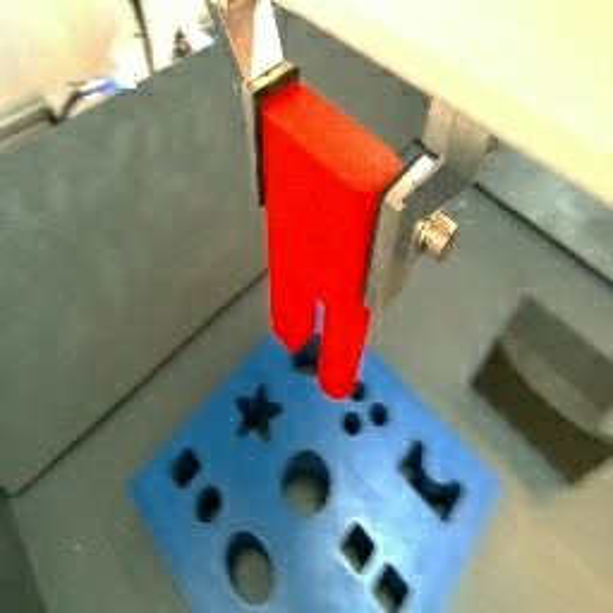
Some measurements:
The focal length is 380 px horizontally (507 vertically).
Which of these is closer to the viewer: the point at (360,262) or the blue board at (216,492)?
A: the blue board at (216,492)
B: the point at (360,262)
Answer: B
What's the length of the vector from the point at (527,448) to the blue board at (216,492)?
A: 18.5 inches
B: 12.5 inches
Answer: B
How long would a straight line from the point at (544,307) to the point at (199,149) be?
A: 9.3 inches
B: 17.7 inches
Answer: B
